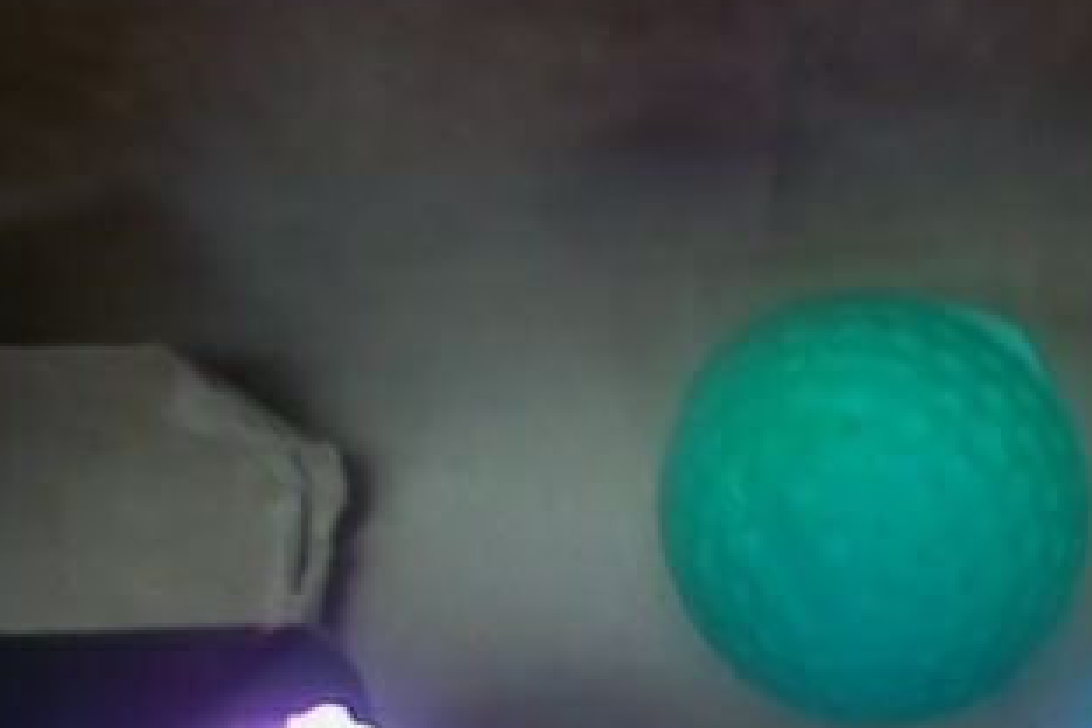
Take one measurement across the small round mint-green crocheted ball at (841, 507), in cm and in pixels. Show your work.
Actual size ≈ 3.7 cm
Endpoints: (659, 507), (1086, 507)
Size in pixels = 1086 - 659 = 427 px
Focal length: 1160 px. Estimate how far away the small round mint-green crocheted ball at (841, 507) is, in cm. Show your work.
Depth = focal length × actual size / size in pixels = 1160 × 3.7 / 427 = 10.1 cm
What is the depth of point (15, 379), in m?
0.132
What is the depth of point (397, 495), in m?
0.130
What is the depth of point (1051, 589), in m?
0.098
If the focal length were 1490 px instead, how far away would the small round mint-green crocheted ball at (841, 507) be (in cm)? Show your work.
Depth = focal length × actual size / size in pixels = 1490 × 3.7 / 427 = 12.9 cm
